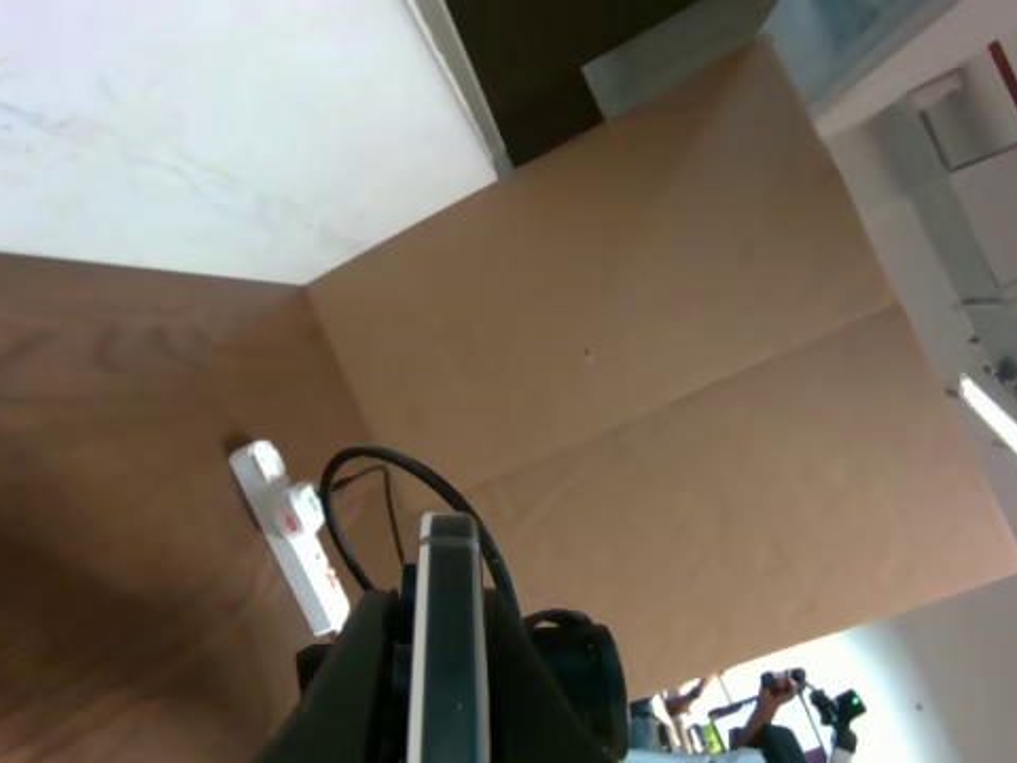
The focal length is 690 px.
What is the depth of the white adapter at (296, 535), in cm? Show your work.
Real span ~ 6.0 cm
Endpoints: (271, 548), (322, 523)
Apparent span = sqrt((322 - 271)**2 + (548 - 523)**2) = 57 px
Depth = focal length * real span / apparent span = 690 * 6.0 / 57 = 72.6 cm
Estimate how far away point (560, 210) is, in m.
1.009
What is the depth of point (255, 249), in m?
0.817
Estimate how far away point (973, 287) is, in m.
2.886
